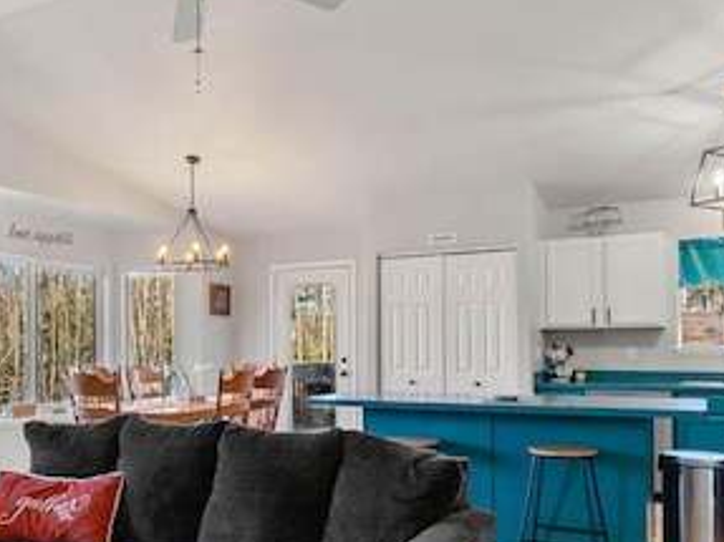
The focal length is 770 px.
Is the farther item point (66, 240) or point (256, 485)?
point (66, 240)

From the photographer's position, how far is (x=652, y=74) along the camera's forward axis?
5018mm

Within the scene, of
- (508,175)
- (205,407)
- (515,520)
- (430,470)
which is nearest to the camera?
(430,470)

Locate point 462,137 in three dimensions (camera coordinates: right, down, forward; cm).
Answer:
(70, -96, 596)

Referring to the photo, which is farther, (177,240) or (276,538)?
(177,240)

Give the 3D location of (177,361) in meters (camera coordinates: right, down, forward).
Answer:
(-1.95, 0.96, 7.80)

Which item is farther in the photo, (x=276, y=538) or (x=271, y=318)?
(x=271, y=318)

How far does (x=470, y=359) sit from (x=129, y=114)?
11.3 ft

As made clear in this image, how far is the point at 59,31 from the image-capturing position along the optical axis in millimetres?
4489

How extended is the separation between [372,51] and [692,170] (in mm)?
2933

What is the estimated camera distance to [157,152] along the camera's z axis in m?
6.20

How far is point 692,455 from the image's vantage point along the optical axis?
412cm

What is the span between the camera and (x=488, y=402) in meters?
4.25

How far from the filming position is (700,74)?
4998mm

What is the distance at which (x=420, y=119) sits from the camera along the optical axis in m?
5.71

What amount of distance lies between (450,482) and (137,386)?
4124mm

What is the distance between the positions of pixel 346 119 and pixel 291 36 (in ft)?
3.60

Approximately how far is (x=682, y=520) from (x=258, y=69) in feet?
11.7

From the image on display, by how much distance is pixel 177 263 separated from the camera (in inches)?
291

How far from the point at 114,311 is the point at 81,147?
6.88 ft

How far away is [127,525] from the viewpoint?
2.84 m

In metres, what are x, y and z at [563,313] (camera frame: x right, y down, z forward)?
(1.67, 0.39, 6.82)

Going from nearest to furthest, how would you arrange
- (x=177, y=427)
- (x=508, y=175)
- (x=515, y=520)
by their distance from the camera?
1. (x=177, y=427)
2. (x=515, y=520)
3. (x=508, y=175)
